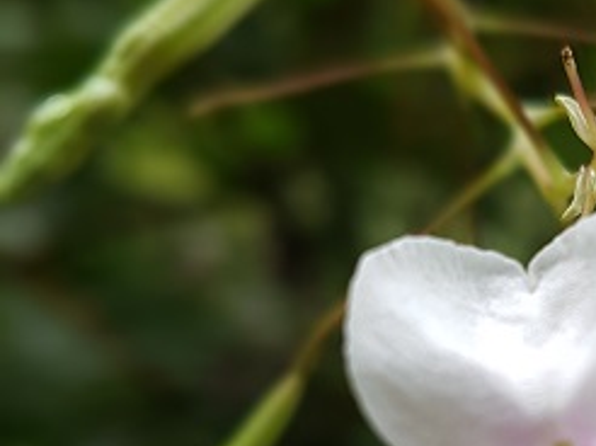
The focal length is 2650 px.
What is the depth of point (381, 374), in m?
0.093
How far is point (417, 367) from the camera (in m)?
0.094
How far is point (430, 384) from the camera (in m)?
0.094
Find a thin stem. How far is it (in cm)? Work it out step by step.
Pixel: (318, 81)
Endpoints: (190, 107), (451, 54)
Apparent span = √((451 − 190)² + (107 − 54)²) = 266 px
Physical span ≈ 1.2 cm
Depth = focal length × physical span ÷ apparent span = 2650 × 1.2 ÷ 266 = 12.0 cm
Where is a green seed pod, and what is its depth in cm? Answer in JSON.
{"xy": [207, 1], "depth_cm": 12.3}
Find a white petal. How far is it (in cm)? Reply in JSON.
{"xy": [529, 340], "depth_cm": 9.6}
